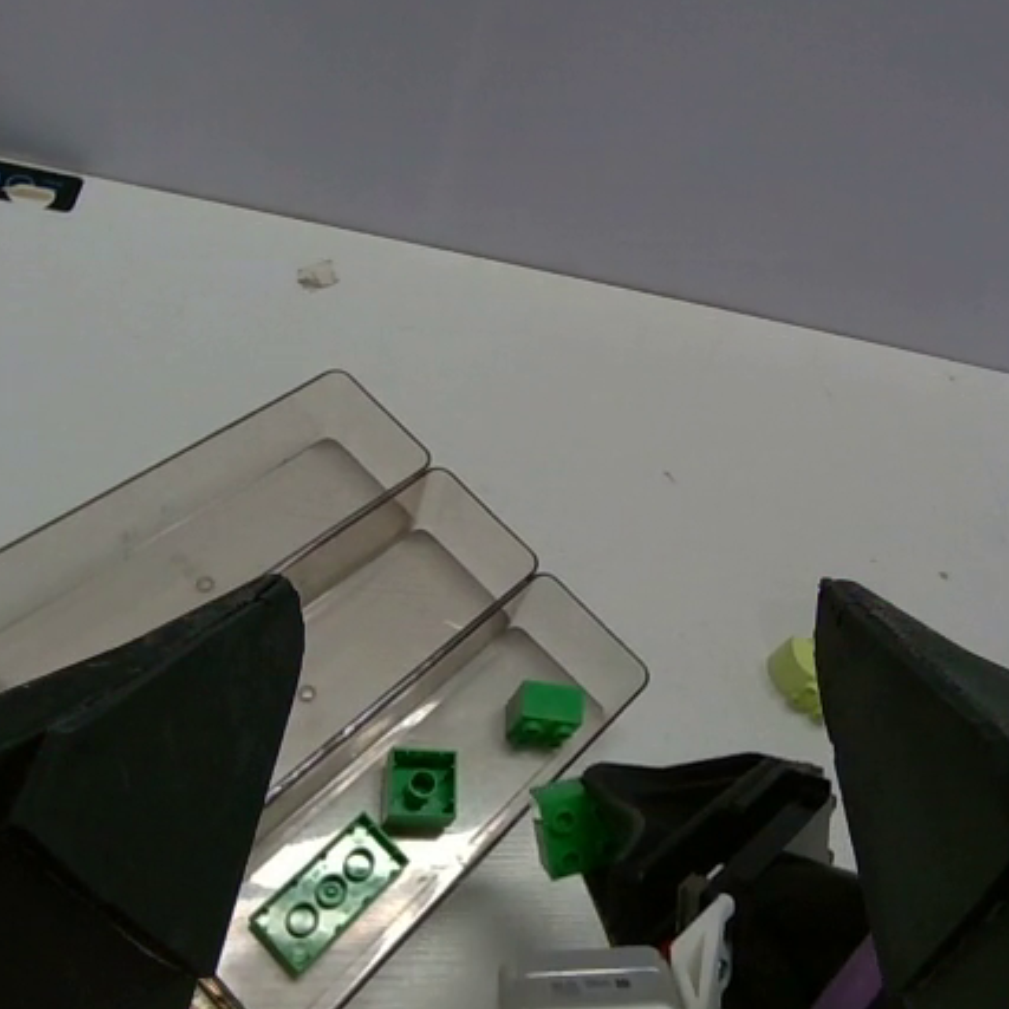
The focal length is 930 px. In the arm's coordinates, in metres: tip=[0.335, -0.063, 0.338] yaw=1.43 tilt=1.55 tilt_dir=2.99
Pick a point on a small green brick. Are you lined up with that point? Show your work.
Small green brick: pixel (544, 712)
Spot straight below the gripper: (324, 978)
Error right in the picture ≈ 0.081 m
Error up in the picture ≈ 0.117 m
Picture right, in the arm's axes = (cos(yaw), sin(yaw)) = (cos(1.43), sin(1.43)) = (0.140, 0.990)
Picture up, in the arm's axes = (-sin(yaw), cos(yaw)) = (-0.990, 0.140)
Move = error right × picture right + error up × picture up = 0.081 × (0.140, 0.990) + 0.117 × (-0.990, 0.140) = (-0.104, 0.097) m
Goal = tip + move = (0.335, -0.063) + (-0.104, 0.097) = (0.231, 0.034) m
Length of the move = √((-0.104)² + 0.097²) = 0.142 m
Lined up (within 0.02 m)? 0.142 ≥ 0.02, so no
